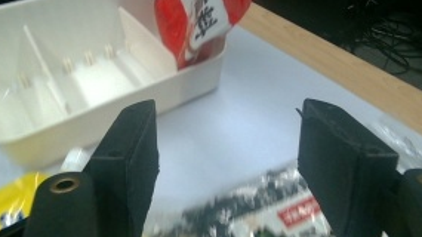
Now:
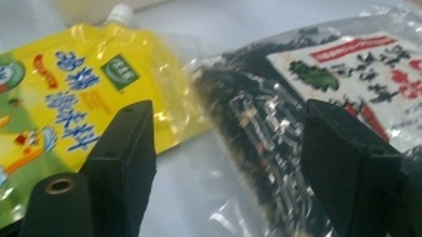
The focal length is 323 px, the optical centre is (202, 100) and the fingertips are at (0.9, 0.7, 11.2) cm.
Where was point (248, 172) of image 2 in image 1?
out of view
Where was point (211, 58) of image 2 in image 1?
[170, 220]
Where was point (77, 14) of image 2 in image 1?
[31, 159]
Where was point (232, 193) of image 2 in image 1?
out of view
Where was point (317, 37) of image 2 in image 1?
[286, 184]
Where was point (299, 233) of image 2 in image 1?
out of view
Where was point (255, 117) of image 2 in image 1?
out of view
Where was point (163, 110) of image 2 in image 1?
out of view
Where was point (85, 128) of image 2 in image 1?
out of view
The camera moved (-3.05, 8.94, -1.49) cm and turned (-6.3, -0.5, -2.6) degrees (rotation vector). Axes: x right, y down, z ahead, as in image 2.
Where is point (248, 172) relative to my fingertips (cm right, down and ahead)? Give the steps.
Match in image 1: out of view, so can't triangulate
Estimated depth: about 18.4 cm
Right of the camera = (x - centre x) * depth / focal length = (248 - 202) * 18.4 / 323 = 2.6 cm
Down from the camera = (y - centre y) * depth / focal length = (172 - 100) * 18.4 / 323 = 4.1 cm
From the fingertips = (right, down, depth) - fingertips = (2.6, 4.1, 18.4) - (0.9, 0.7, 11.2) = (1.7, 3.4, 7.2) cm
Between the fingers? no
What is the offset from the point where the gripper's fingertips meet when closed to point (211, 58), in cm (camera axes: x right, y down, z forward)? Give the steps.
Match in image 1: (170, 220)
Lens distortion: small
With the camera's turn undone = (170, 220) rotated by (6.3, 0.5, 2.6) degrees = (169, 180)
Shift in y = 180 - 58 = 122 px
Pixels from centre = 180 - 100 = 80 px
Depth = (focal length * move down - pixels from centre * move ahead) / shift = (323 * 8.94 - 80 * (-1.49)) / 122 = (2887.62 - (-119.2)) / 122 = 3006.82 / 122 = 24.6 cm
Right of the camera = (x - centre x) * depth / focal length = (211 - 202) * 24.6 / 323 = 0.7 cm
Down from the camera = (y - centre y) * depth / focal length = (58 - 100) * 24.6 / 323 = -3.2 cm
From the fingertips = (right, down, depth) - fingertips = (0.7, -3.2, 24.6) - (0.9, 0.7, 11.2) = (-0.2, -3.9, 13.4) cm
Between the fingers? no
